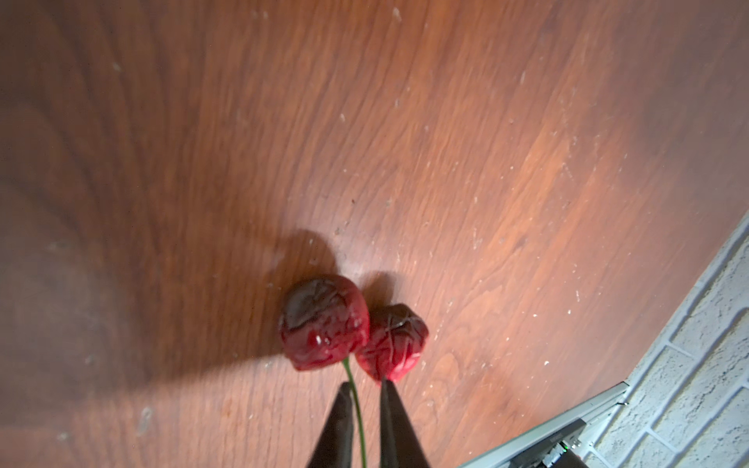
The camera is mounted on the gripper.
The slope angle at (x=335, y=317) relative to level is 39°.
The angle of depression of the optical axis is 53°.
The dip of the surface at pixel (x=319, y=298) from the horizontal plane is 64°.
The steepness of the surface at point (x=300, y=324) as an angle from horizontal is 57°.
